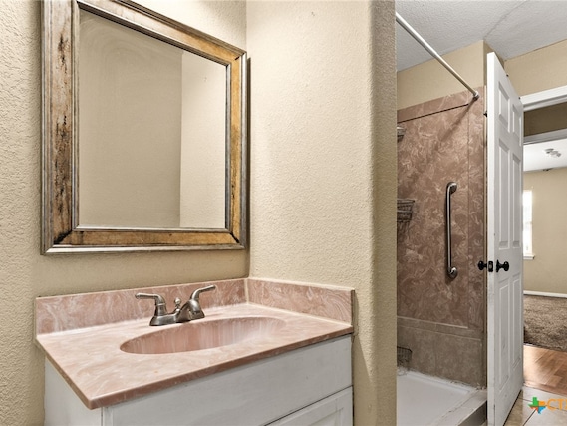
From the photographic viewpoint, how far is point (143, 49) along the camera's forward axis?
1.31m

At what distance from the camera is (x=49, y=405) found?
1.02 m

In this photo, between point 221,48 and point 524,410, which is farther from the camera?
point 524,410

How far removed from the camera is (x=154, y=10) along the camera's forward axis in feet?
4.33

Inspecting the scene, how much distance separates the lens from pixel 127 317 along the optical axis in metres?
1.21

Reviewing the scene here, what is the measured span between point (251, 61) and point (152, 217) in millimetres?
752

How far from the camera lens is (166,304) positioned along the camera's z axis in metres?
1.29

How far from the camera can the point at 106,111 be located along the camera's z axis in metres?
1.23

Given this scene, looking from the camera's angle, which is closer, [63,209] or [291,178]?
[63,209]

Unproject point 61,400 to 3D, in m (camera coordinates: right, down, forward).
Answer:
(-0.53, 0.44, 0.92)

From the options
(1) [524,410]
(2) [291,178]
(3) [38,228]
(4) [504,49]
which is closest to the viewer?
(3) [38,228]

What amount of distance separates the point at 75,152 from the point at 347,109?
2.72ft

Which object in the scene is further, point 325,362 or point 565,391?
point 565,391

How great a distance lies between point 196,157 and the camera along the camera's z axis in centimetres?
144

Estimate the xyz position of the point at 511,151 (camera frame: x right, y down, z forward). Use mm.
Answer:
(1396, -378, 2300)

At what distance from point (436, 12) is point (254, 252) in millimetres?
1750

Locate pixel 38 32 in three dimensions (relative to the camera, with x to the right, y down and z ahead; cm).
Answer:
(-68, -50, 109)

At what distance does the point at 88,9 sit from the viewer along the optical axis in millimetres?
1174

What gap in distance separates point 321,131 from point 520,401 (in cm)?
223

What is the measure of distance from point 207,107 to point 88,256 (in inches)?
27.0

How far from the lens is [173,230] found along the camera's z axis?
135 centimetres

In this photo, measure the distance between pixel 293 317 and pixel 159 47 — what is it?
40.9 inches

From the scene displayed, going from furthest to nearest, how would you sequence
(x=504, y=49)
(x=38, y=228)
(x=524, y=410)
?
(x=504, y=49) > (x=524, y=410) > (x=38, y=228)
